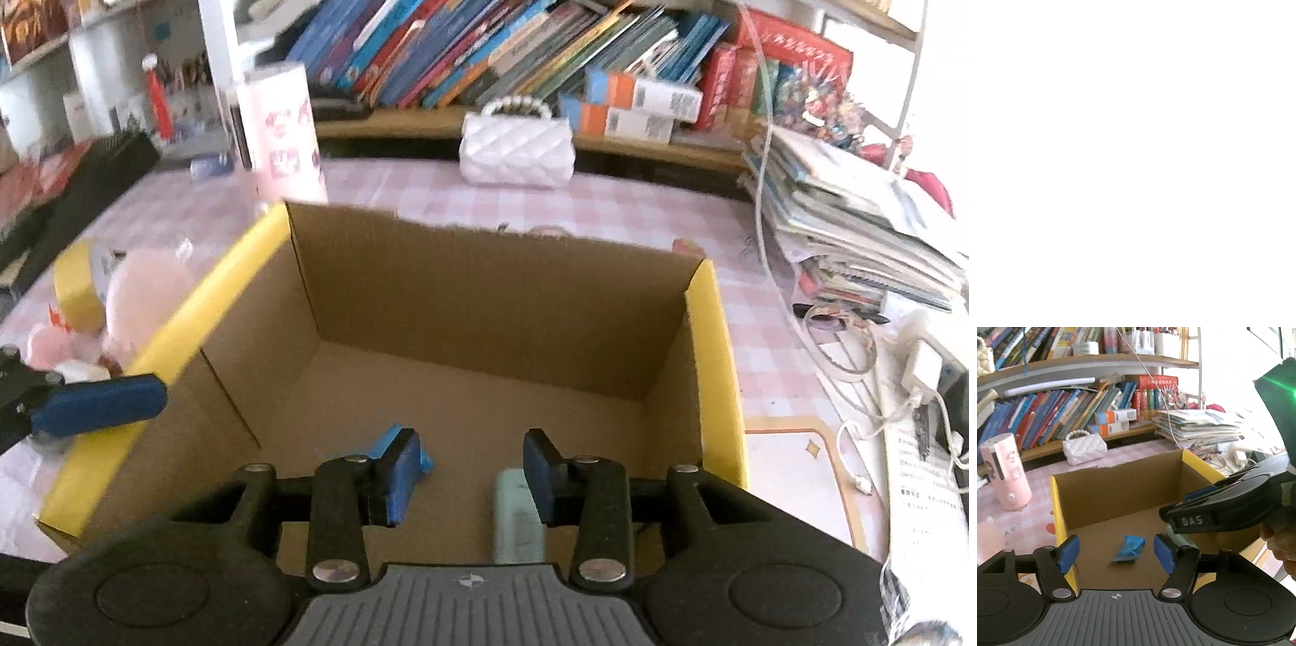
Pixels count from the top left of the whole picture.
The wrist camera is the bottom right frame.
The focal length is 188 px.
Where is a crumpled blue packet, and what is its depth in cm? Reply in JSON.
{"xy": [1129, 547], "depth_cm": 26.7}
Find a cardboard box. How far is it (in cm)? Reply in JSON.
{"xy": [1117, 493], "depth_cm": 31.9}
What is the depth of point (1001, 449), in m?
0.31
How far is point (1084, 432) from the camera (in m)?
0.61
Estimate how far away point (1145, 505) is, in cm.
36.1
